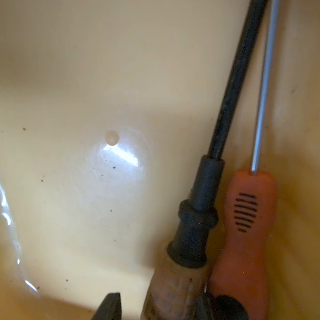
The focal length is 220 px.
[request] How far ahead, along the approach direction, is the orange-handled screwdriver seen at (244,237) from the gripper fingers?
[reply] 0.7 cm
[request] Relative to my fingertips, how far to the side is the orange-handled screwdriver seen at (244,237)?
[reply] right 3.7 cm
